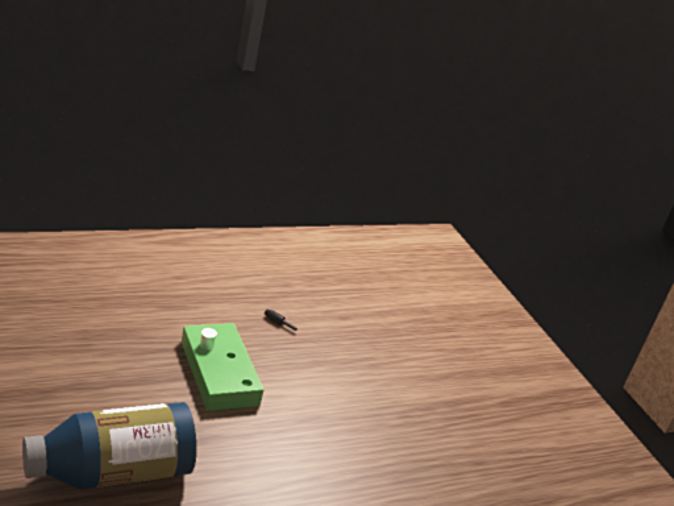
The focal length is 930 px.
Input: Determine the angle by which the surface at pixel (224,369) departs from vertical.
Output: Roughly 90°
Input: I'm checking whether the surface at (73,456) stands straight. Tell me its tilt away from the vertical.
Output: Roughly 31°
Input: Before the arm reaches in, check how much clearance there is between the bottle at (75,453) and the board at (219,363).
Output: Roughly 5 centimetres
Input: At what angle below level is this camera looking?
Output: Roughly 31°
